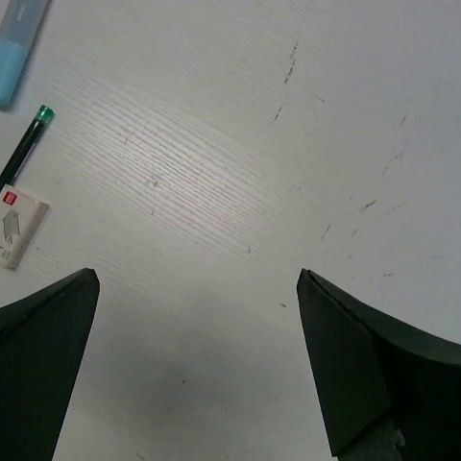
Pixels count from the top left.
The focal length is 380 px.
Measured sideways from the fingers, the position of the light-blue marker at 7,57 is 0.146 metres left.
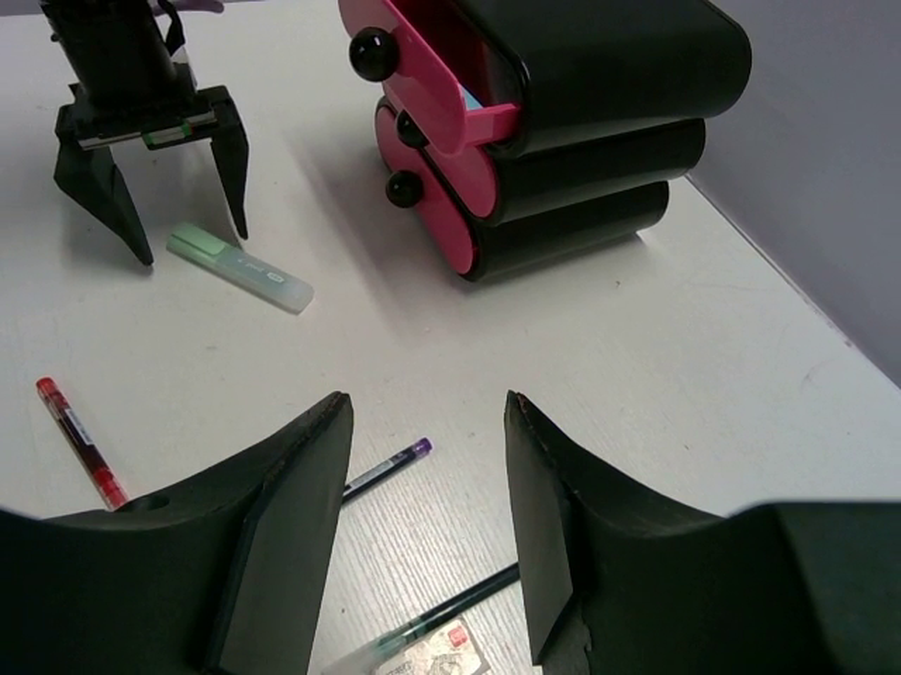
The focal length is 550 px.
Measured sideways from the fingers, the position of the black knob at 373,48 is 0.042 metres left.
